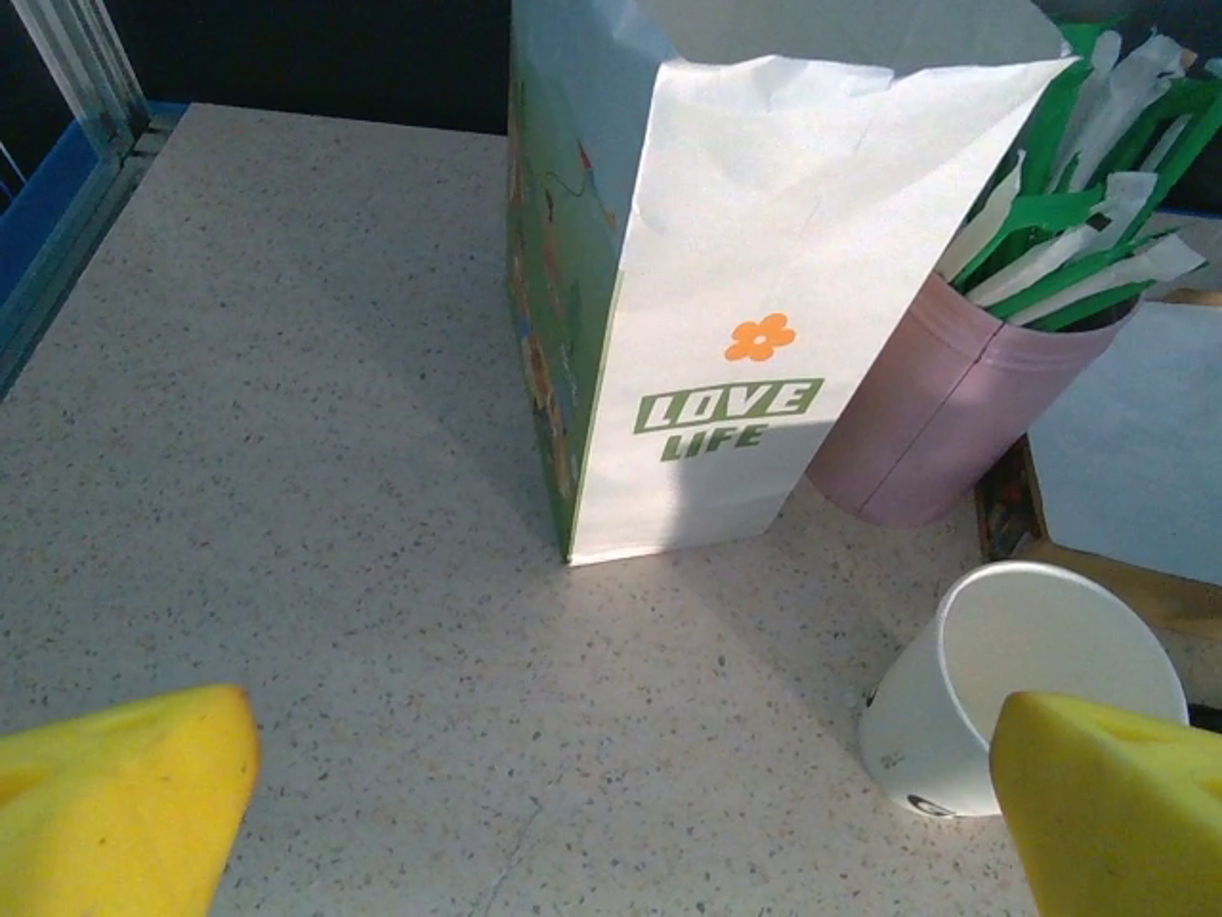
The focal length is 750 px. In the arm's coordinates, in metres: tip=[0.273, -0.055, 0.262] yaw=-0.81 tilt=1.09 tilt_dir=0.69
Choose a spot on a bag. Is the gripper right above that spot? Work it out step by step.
Bag: pixel (745, 176)
Where the gripper would land: (541, 897)
Gap right in the picture ≈ 0.035 m
Gap up in the picture ≈ 0.145 m
Picture right, in the arm's axes = (cos(yaw), sin(yaw)) = (cos(-0.81), sin(-0.81)) = (0.689, -0.724)
Picture up, in the arm's axes = (-sin(yaw), cos(yaw)) = (0.724, 0.689)
Move = gap right * picture right + gap up * picture up = 0.035 * (0.689, -0.724) + 0.145 * (0.724, 0.689) = (0.129, 0.075) m
Target = tip + move = (0.273, -0.055) + (0.129, 0.075) = (0.402, 0.020) m
Distance to move = sqrt(0.129^2 + 0.075^2) = 0.149 m
Lined up (within 0.02 m)? 0.149 >= 0.02, so no
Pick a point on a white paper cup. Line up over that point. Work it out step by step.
White paper cup: pixel (1020, 625)
Where the gripper would land: (541, 897)
Gap right in the picture ≈ 0.187 m
Gap up in the picture ≈ 0.094 m
Picture right, in the arm's axes = (cos(yaw), sin(yaw)) = (cos(-0.81), sin(-0.81)) = (0.689, -0.724)
Picture up, in the arm's axes = (-sin(yaw), cos(yaw)) = (0.724, 0.689)
Move = gap right * picture right + gap up * picture up = 0.187 * (0.689, -0.724) + 0.094 * (0.724, 0.689) = (0.197, -0.071) m
Target = tip + move = (0.273, -0.055) + (0.197, -0.071) = (0.470, -0.126) m
Distance to move = sqrt(0.197^2 + (-0.071)^2) = 0.209 m
Already lined up (within 0.02 m)? 0.209 >= 0.02, so no
